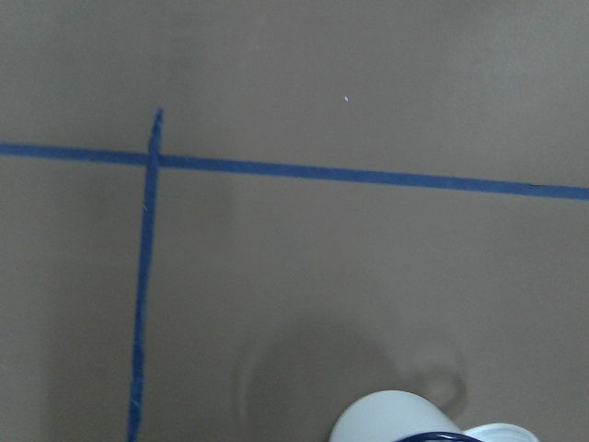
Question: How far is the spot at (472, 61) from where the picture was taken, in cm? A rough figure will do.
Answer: The depth is 34 centimeters.

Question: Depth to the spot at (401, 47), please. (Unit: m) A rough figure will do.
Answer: I'd estimate 0.34 meters.

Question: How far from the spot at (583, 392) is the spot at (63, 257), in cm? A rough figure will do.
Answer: Around 41 centimeters, point to point.

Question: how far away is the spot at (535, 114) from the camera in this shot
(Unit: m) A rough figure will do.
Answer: 0.34 meters.

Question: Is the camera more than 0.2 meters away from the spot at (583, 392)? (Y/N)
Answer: Y

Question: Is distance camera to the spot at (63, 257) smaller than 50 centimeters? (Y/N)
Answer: Y

